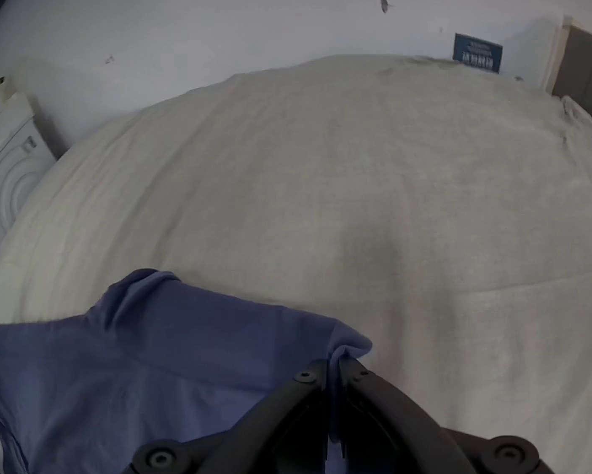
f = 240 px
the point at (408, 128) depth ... 26cm.
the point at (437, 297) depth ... 14cm.
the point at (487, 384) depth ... 9cm.
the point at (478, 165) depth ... 20cm.
